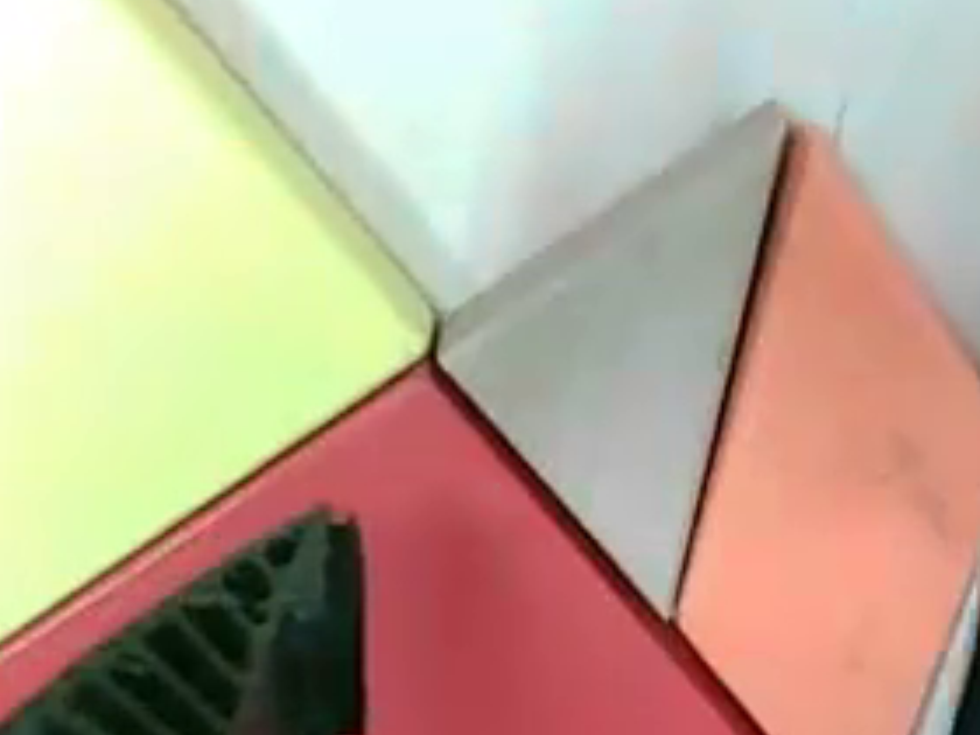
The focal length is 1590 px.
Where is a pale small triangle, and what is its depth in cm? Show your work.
Position in the image: (624, 372)
Endpoints: (469, 300), (730, 364)
Size in pixels = sqrt((730 - 469)^2 + (364 - 300)^2) = 269 px
Physical size ≈ 2.4 cm
Depth = focal length * physical size / size in pixels = 1590 * 2.4 / 269 = 14.2 cm
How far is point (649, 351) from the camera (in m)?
0.140
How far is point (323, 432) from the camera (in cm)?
14.5
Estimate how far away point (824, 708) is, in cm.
15.4
